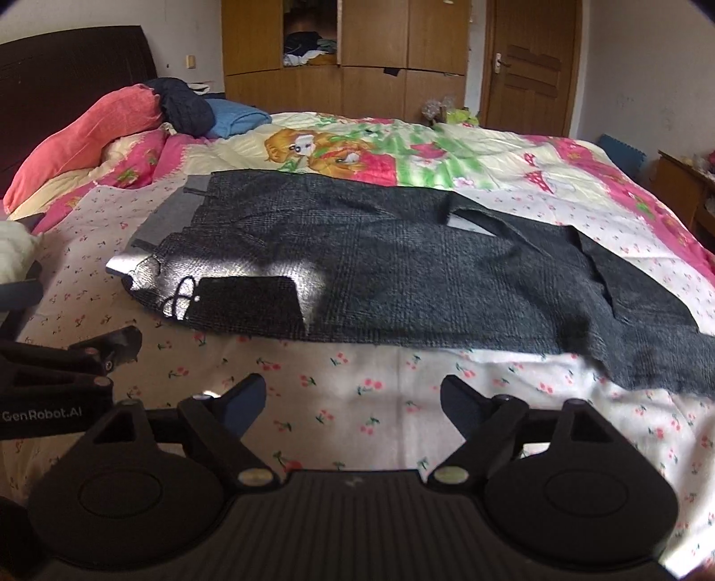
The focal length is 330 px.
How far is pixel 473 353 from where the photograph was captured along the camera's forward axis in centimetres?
26.7

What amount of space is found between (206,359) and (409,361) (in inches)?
6.33

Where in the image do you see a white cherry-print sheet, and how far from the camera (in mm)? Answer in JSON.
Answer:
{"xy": [358, 380], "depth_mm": 243}

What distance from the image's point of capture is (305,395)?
226 mm

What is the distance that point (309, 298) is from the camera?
0.286 metres

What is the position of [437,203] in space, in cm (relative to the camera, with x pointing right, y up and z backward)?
(11.3, 12.8, -42.2)

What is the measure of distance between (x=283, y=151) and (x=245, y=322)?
57.1cm

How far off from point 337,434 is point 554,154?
0.984 metres

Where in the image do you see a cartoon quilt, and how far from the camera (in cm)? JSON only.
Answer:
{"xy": [358, 147], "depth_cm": 68.0}

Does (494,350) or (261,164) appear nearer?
(494,350)

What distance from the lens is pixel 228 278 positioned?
0.304 m

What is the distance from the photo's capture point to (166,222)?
373 mm

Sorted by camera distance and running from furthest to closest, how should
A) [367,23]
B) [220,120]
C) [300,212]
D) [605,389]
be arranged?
[367,23] → [220,120] → [300,212] → [605,389]

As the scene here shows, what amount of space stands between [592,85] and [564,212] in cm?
278.5

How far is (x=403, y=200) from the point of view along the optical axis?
42.2 cm

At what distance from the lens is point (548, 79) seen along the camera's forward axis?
2.016 metres

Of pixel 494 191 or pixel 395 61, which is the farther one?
pixel 395 61

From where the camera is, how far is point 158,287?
28.4 cm

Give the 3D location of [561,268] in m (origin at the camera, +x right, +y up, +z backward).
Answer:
(0.200, 0.030, -0.272)
